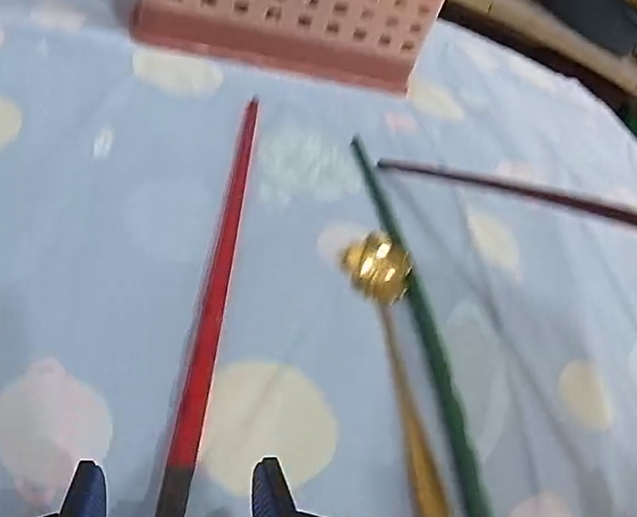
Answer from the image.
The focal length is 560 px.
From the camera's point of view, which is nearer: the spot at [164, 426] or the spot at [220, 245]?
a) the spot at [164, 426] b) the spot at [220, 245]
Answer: a)
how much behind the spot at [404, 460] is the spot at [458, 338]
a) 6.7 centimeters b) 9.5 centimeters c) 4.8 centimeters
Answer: c)
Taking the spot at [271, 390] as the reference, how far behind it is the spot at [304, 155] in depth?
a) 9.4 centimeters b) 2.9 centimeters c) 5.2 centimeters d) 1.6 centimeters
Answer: a)
